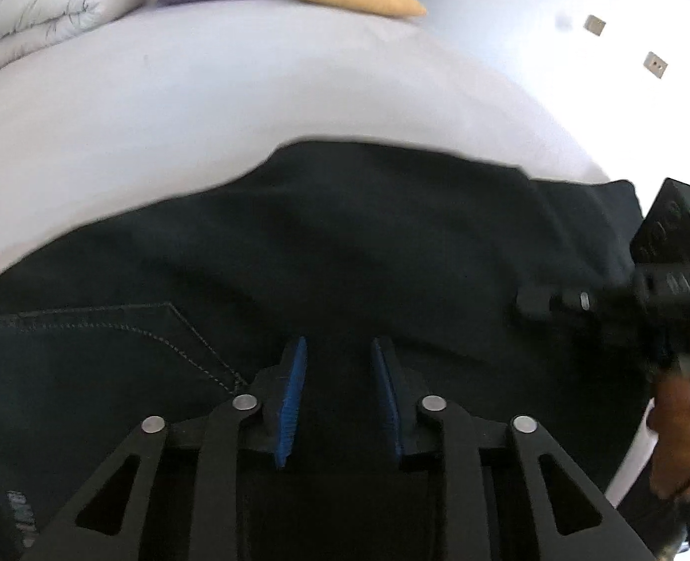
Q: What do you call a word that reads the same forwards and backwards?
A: A palindrome
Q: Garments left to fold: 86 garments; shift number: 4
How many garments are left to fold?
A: There are 86 garments left to fold.
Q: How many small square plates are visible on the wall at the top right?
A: There are two small square plates on the wall.
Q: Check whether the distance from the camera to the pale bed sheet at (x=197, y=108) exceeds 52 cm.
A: No
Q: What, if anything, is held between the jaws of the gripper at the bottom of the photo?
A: Nothing is clearly held between its open jaws.
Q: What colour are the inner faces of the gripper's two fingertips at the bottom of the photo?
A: The inner faces of the fingertips are blue.
